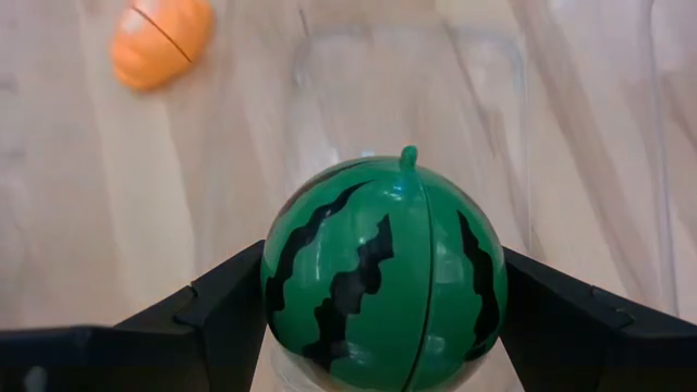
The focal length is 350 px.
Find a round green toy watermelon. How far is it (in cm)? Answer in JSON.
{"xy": [383, 271], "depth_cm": 7.2}
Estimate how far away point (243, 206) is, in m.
0.218
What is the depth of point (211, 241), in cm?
21.5
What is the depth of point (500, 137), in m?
0.220
